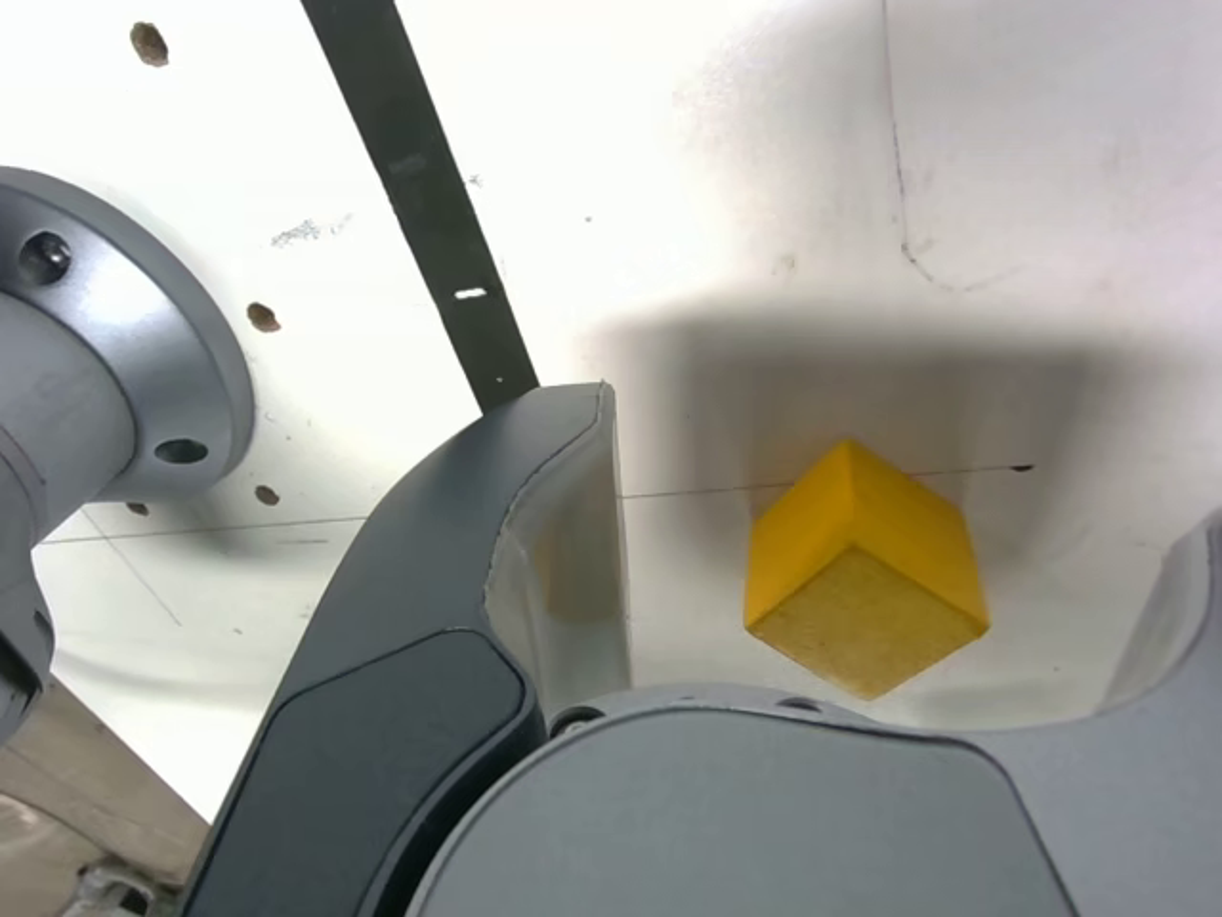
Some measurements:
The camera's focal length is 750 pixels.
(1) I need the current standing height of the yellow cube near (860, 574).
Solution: roughly 41 millimetres
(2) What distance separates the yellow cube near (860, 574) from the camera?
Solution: roughly 164 millimetres
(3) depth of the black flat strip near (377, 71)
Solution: roughly 159 millimetres
